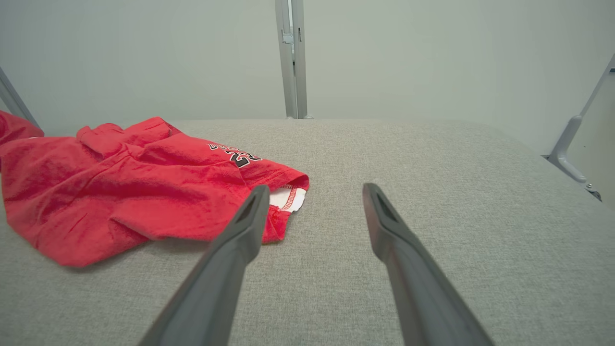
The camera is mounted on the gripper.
1. What's the distance from my viewpoint to the surface at x=542, y=236? Reply in plain English.
The range from the camera to the surface at x=542, y=236 is 21.3cm.
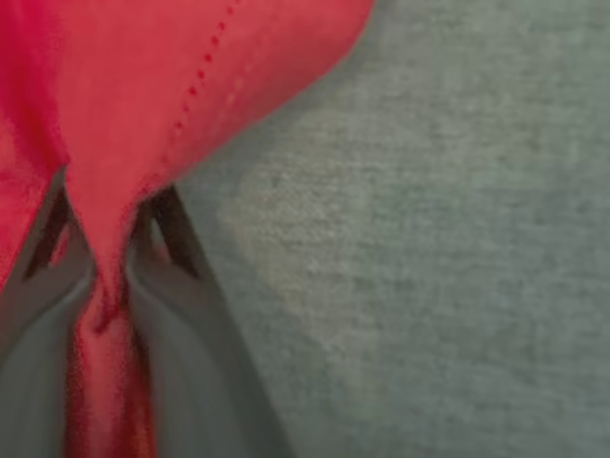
2. What's the distance from my viewpoint to the surface at x=527, y=125? Reply in plain English.
The range from the camera to the surface at x=527, y=125 is 9.9cm.
